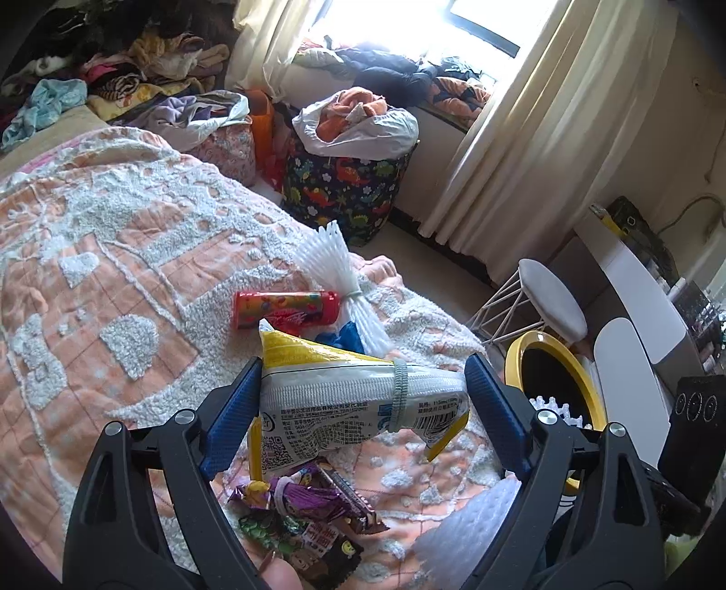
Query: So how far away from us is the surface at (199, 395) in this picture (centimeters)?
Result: around 16.8 cm
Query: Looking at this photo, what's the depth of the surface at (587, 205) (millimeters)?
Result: around 966 mm
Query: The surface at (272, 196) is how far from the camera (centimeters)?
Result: around 128.5 cm
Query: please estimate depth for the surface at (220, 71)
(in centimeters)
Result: around 104.8 cm
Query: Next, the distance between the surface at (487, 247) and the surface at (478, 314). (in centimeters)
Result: around 50.1 cm
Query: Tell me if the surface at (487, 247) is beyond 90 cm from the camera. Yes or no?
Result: yes
